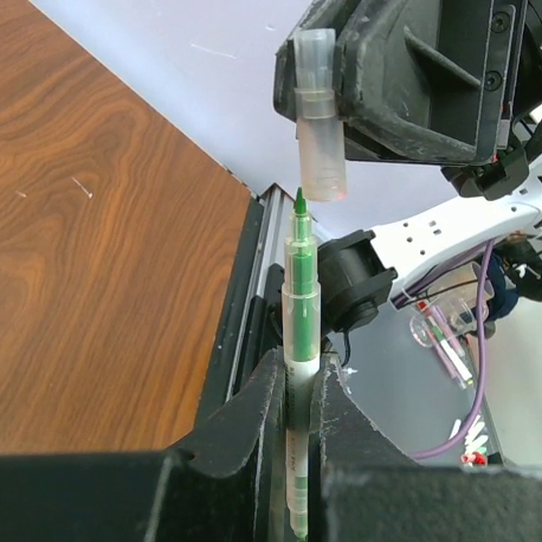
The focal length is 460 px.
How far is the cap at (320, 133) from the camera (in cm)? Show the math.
Physical size ≈ 3.3 cm
Edge pixels: (314, 30), (324, 200)
Size in the image = sqrt((324 - 314)^2 + (200 - 30)^2) = 170 px
Depth = focal length * physical size / size in the image = 460 * 3.3 / 170 = 8.9 cm
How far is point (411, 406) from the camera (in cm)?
68.5
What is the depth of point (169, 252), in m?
0.48
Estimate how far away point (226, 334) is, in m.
0.48
